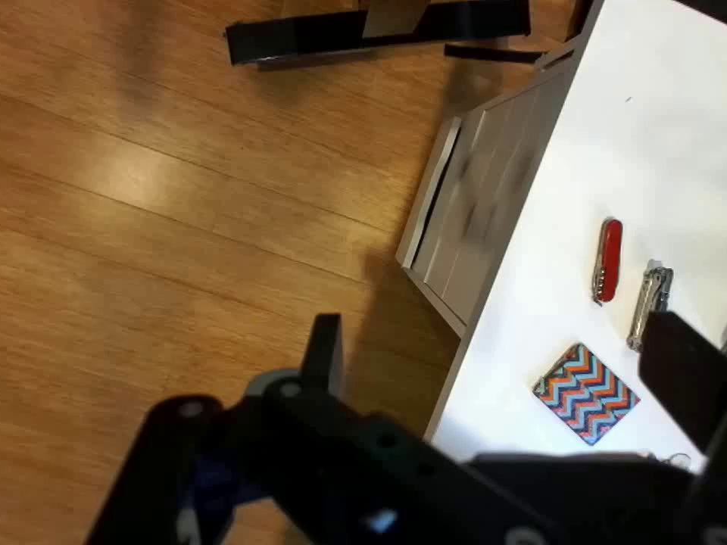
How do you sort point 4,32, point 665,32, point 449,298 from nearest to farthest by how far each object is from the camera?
1. point 665,32
2. point 449,298
3. point 4,32

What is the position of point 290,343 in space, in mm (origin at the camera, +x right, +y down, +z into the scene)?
(-175, 171, 1346)

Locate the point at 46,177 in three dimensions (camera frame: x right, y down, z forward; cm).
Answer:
(-69.0, -20.7, 124.3)

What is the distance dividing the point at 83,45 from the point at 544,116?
1.032 metres

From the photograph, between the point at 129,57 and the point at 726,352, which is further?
the point at 129,57

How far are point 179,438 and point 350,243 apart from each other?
1.216 m

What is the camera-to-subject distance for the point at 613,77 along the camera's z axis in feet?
1.865

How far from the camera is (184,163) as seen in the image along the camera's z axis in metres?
1.257

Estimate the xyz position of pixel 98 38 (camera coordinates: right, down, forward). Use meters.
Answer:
(-0.559, -0.497, 1.203)

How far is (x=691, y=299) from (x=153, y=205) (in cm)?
108.1

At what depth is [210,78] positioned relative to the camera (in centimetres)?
123.1

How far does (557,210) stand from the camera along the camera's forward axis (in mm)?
587

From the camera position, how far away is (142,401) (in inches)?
52.94

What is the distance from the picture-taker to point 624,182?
23.11 inches

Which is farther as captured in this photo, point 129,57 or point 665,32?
point 129,57

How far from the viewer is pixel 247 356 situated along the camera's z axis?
4.407ft

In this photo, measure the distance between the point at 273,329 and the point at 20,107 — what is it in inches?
28.32

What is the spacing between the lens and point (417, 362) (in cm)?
137.3

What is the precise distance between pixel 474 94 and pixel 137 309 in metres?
0.926

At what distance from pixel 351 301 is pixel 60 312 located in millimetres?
660

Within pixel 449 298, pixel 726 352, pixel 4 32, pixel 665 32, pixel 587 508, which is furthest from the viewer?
pixel 4 32

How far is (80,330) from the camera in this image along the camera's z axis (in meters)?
1.304
